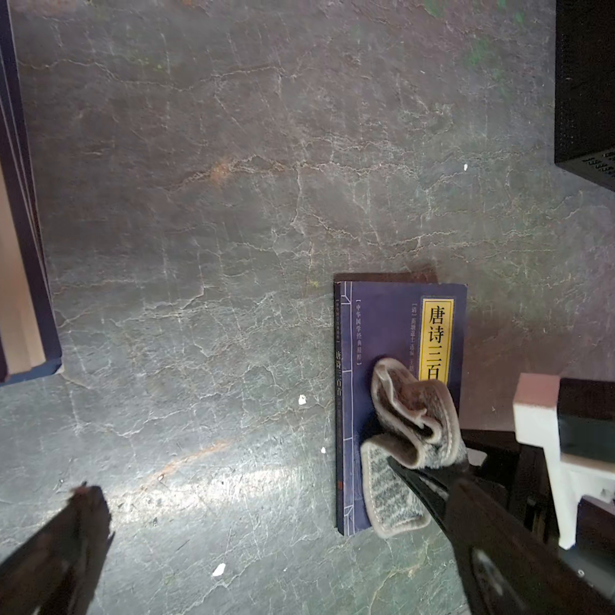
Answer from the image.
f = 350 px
To line up with the book seen at (392, 319), the gripper must shift right.
Depth-wise, along the approach, the book seen at (392, 319) lies in front of the fingers by 19.1 centimetres.
